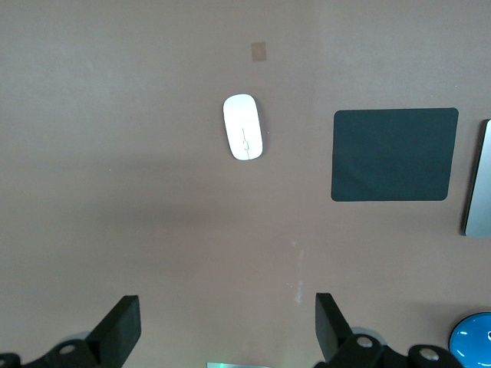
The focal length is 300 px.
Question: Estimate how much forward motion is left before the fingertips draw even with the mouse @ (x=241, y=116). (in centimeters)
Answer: 36.1

